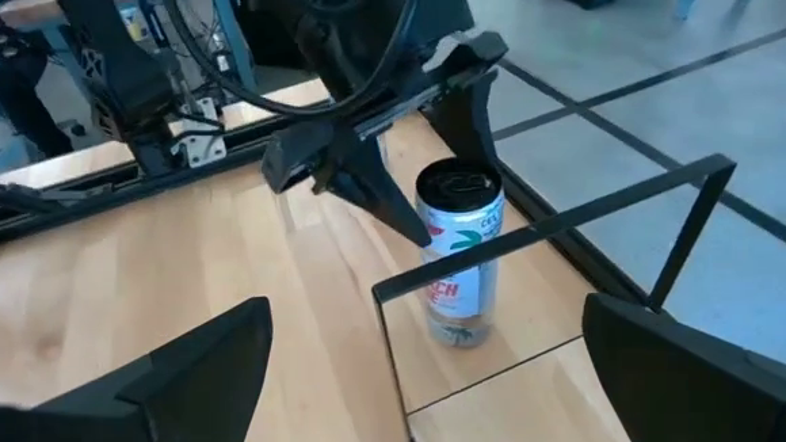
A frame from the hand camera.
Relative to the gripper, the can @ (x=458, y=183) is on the right.
